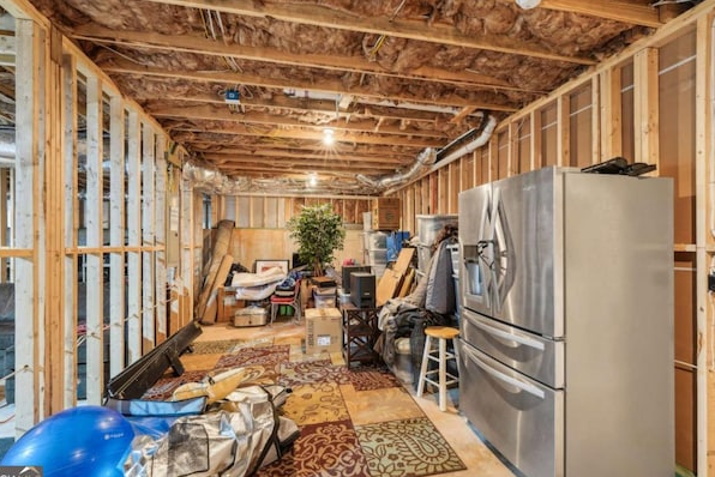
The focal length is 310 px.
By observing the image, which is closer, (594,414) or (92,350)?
(594,414)

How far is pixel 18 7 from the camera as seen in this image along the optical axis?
1.65 metres

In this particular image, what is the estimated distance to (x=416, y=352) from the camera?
3.09 metres

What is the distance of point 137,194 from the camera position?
120 inches

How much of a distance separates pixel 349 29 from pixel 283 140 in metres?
2.52

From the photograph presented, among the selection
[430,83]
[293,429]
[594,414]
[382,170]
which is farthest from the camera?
[382,170]

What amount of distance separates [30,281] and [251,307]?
3657 mm

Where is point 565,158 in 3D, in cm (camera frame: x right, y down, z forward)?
(174, -67, 263)

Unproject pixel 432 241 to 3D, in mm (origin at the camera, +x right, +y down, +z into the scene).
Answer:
(916, 35, 3827)

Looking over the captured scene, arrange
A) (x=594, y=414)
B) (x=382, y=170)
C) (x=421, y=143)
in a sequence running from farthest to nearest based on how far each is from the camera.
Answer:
(x=382, y=170) → (x=421, y=143) → (x=594, y=414)

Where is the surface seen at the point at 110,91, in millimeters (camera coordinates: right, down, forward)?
(-2151, -1281, 2628)

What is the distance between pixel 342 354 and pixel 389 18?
352 centimetres

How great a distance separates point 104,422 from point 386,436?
69.4 inches

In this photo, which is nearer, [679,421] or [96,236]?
[679,421]

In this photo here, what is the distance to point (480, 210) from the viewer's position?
2210mm

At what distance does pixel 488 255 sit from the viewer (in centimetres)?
209

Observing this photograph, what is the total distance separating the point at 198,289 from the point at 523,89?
5569 millimetres

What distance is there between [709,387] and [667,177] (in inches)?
47.8

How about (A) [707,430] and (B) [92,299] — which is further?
(B) [92,299]

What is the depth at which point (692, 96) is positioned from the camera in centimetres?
190

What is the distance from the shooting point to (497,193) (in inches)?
80.2

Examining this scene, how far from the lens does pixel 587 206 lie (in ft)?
5.59

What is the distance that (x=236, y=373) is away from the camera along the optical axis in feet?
8.47
